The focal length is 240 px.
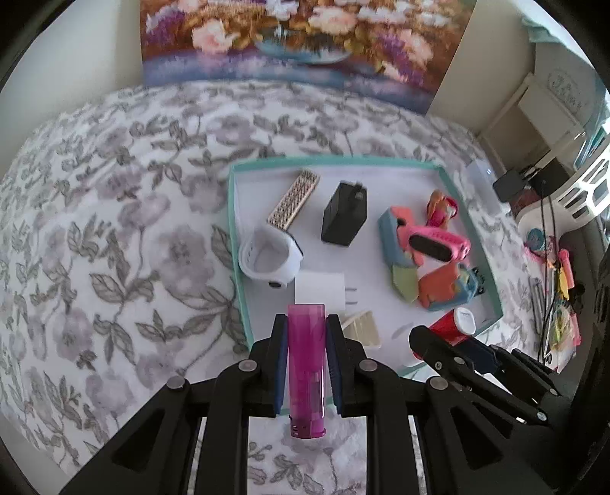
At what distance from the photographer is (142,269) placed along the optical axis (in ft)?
0.637

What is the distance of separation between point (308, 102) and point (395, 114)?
177 mm

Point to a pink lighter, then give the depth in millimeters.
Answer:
[306, 366], 111 millimeters

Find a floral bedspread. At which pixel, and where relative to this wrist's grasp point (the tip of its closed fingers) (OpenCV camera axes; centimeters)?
(114, 229), offset (-21.5, -7.2, 7.0)

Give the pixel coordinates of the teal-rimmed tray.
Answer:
(238, 244)

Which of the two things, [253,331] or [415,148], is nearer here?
[253,331]

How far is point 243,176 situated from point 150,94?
33.3 cm

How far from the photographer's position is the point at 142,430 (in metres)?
0.043

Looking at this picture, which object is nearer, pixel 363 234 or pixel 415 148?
pixel 363 234

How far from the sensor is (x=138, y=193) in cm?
22.0

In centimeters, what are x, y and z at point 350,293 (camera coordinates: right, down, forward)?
(4.5, 3.1, 22.1)

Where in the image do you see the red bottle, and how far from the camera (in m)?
(456,326), 0.121 m

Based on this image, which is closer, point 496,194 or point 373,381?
point 373,381

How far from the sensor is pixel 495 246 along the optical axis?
0.974 ft

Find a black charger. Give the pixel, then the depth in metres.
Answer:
(345, 213), 0.192 metres

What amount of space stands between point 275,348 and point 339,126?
1.096ft

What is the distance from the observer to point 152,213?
0.706 feet

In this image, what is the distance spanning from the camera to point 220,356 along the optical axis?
0.183 m

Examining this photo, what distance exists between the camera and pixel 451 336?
4.94 inches

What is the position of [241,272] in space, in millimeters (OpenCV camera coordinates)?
(-53, 9, 194)

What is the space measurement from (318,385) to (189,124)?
35.5 centimetres

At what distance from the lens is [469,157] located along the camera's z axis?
376 millimetres
